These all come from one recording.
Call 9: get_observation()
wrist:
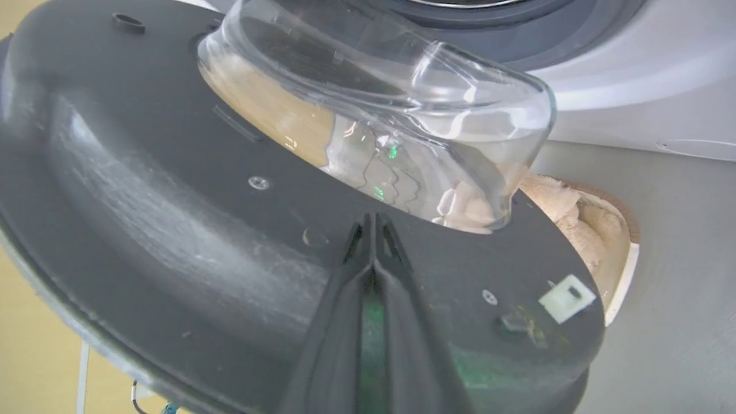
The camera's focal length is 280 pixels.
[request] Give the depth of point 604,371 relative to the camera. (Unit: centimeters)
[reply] 46.2 cm.
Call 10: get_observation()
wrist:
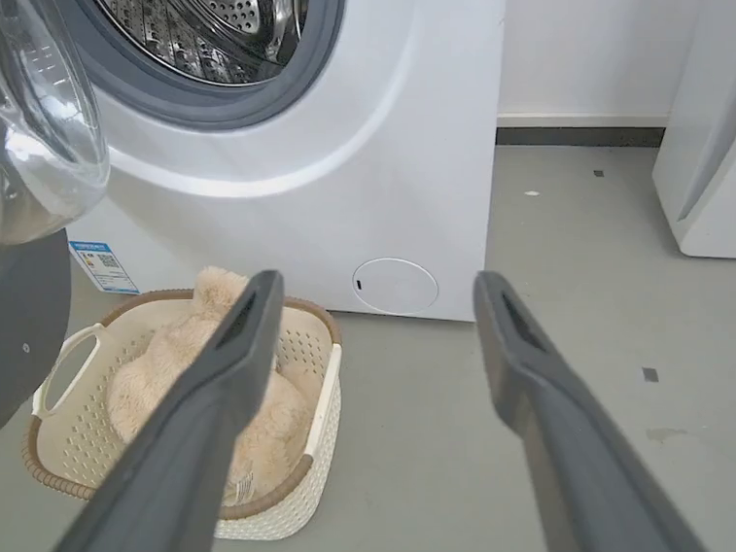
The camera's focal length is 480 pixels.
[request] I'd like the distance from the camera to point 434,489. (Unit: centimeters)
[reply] 53.4 cm.
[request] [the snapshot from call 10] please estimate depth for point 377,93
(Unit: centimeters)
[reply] 45.8 cm.
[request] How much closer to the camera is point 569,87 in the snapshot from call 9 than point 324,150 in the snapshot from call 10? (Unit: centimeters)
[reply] 19.4 cm.
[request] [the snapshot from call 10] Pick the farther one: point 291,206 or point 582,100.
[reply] Point 582,100.
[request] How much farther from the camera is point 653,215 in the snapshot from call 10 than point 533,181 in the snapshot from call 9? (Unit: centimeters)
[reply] 38.7 cm.
